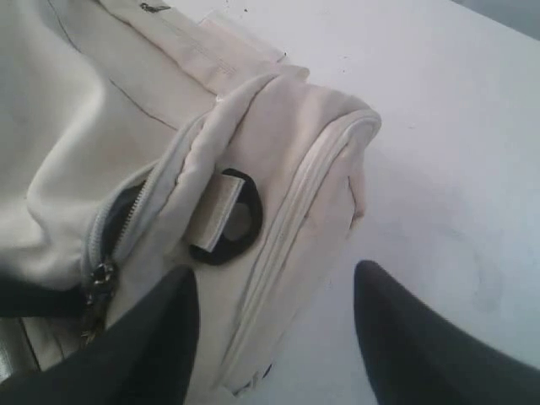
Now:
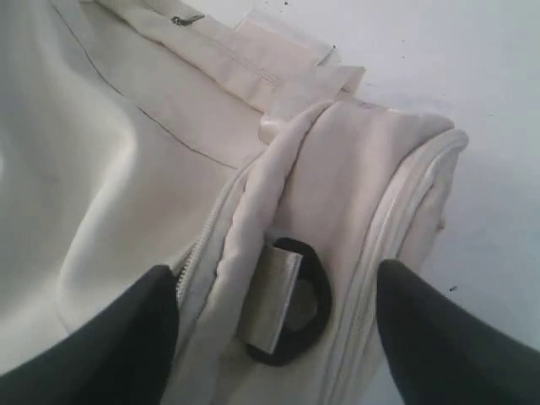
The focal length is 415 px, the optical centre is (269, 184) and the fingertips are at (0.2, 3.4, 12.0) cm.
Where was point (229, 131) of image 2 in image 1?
[183, 107]
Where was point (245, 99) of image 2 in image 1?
[203, 82]
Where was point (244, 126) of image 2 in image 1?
[198, 104]
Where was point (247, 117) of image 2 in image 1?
[203, 98]
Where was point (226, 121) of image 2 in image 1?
[181, 98]
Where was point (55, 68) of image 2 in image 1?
[32, 27]
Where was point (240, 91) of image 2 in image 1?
[199, 75]
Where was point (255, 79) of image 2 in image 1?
[212, 66]
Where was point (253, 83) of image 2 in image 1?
[211, 69]
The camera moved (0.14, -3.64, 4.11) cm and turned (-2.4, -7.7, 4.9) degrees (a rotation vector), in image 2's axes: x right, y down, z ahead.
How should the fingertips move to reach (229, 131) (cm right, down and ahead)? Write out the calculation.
In image 1: (183, 107)
Lens distortion: small
Without the rotation = (183, 107) rotated by (2.4, 7.7, -4.9) degrees = (233, 96)
Parallax in y = 96 - 131 = -35 px
Pixels from centre = 96 - 184 = -88 px
Depth = (focal length × move down - pixels from centre × move ahead) / parallax = (415 × (-3.64) - (-88) × 4.11) / (-35) = (-1510.6 - (-361.68)) / (-35) = -1148.92 / (-35) = 32.8 cm
Right of the camera = (x - centre x) × depth / focal length = (229 - 269) × 32.8 / 415 = -3.2 cm
Down from the camera = (y - centre y) × depth / focal length = (131 - 184) × 32.8 / 415 = -4.2 cm
Offset = (right, down, depth) - fingertips = (-3.2, -4.2, 32.8) - (0.2, 3.4, 12.0) = (-3.4, -7.6, 20.8) cm
Between the fingers? no
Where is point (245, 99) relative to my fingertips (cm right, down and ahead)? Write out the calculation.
In image 1: (203, 82)
Lens distortion: small
Without the rotation = (203, 82) rotated by (2.4, 7.7, -4.9) degrees = (250, 69)
Parallax in y = 69 - 99 = -30 px
Pixels from centre = 69 - 184 = -115 px
Depth = (focal length × move down - pixels from centre × move ahead) / parallax = (415 × (-3.64) - (-115) × 4.11) / (-30) = (-1510.6 - (-472.65)) / (-30) = -1037.95 / (-30) = 34.6 cm
Right of the camera = (x - centre x) × depth / focal length = (245 - 269) × 34.6 / 415 = -2.0 cm
Down from the camera = (y - centre y) × depth / focal length = (99 - 184) × 34.6 / 415 = -7.1 cm
Offset = (right, down, depth) - fingertips = (-2.0, -7.1, 34.6) - (0.2, 3.4, 12.0) = (-2.2, -10.5, 22.6) cm
Between the fingers? no
